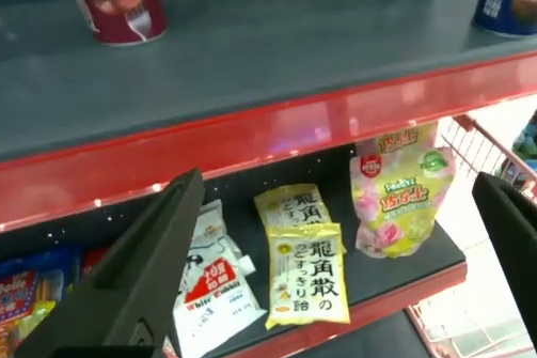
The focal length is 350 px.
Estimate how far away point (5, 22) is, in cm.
35.5
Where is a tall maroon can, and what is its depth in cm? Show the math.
Position in the image: (126, 21)
Edge pixels: (88, 22), (164, 22)
Apparent size = 164 - 88 = 76 px
Physical size ≈ 6.5 cm
Distance = focal length * physical size / apparent size = 350 * 6.5 / 76 = 29.9 cm
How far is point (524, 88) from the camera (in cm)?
31.5
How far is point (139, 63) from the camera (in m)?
0.288
